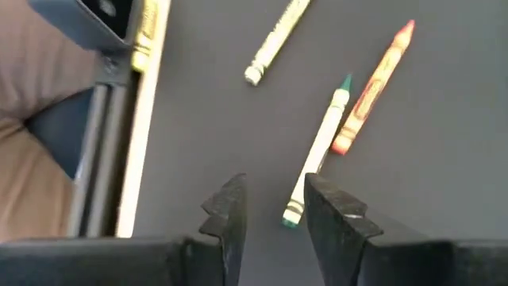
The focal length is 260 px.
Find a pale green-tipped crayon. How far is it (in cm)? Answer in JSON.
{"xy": [319, 149], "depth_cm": 14.1}
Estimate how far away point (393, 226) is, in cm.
6.2
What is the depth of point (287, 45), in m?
0.17
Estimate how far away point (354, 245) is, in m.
0.06
